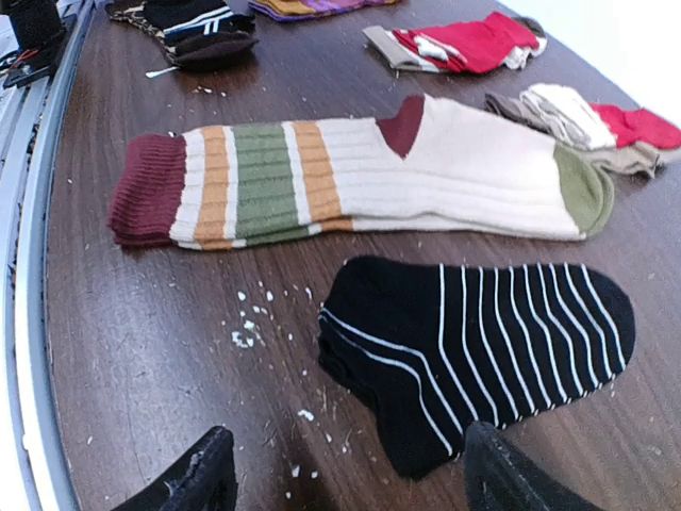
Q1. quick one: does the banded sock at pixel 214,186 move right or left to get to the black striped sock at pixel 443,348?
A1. Right.

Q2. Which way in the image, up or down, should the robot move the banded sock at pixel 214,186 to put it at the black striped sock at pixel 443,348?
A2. Down.

